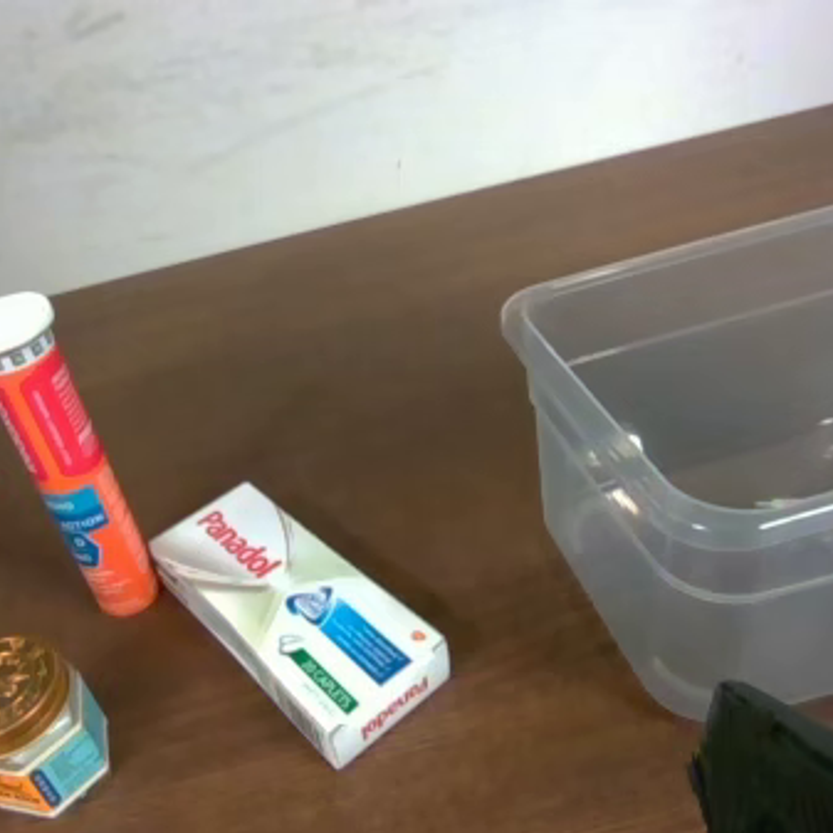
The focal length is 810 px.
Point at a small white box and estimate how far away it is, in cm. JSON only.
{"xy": [342, 653], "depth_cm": 26.7}
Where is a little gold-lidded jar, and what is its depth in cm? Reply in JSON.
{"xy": [23, 715], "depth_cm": 24.3}
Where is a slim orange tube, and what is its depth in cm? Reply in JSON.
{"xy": [1, 334], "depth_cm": 25.5}
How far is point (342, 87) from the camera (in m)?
0.570
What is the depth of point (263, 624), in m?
0.281
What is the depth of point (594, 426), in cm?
22.4
